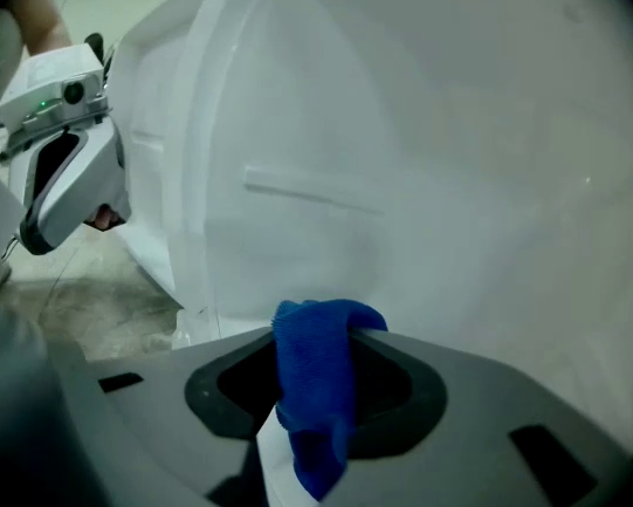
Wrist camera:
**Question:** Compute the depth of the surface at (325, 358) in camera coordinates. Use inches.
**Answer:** 3

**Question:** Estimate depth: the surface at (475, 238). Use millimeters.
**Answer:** 120

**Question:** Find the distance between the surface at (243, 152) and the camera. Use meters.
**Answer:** 0.11

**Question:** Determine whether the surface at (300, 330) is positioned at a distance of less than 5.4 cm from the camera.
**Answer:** No

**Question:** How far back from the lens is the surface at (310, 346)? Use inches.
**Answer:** 3

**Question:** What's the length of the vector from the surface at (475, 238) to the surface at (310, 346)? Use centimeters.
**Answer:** 15

